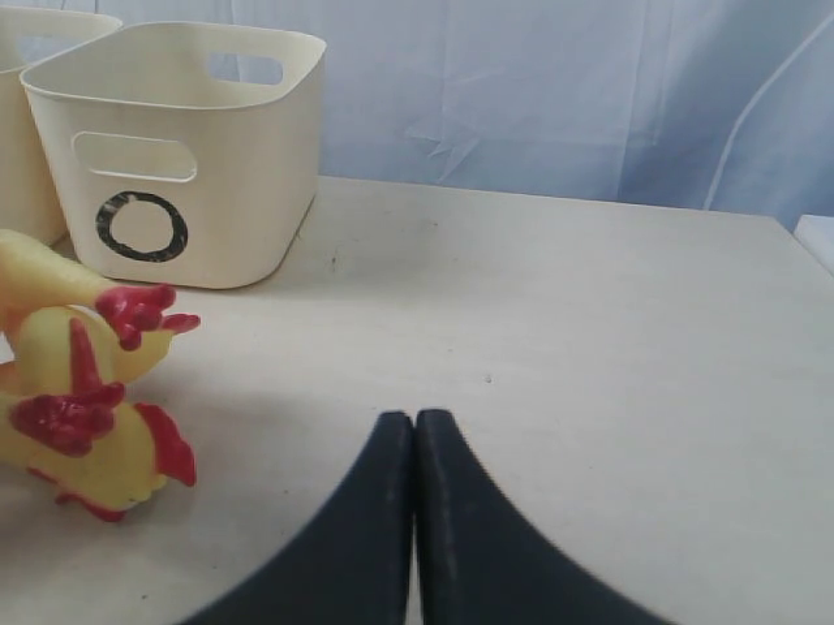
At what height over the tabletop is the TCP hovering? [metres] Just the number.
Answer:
0.187
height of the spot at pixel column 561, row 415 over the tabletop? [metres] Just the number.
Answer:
0.000
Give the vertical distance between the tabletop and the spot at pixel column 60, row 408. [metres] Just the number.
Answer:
0.095
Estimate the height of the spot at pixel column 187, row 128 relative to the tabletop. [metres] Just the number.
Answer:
0.136
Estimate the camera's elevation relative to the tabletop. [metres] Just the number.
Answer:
0.278
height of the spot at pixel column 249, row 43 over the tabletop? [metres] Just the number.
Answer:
0.133
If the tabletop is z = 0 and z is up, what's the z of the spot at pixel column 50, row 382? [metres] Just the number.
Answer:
0.079
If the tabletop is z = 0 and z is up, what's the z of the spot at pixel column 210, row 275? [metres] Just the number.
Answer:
0.019
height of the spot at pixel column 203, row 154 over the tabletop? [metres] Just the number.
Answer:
0.118
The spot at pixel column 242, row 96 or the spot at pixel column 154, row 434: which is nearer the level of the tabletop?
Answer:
spot at pixel column 154, row 434
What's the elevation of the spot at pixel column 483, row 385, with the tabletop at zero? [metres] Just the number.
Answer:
0.000
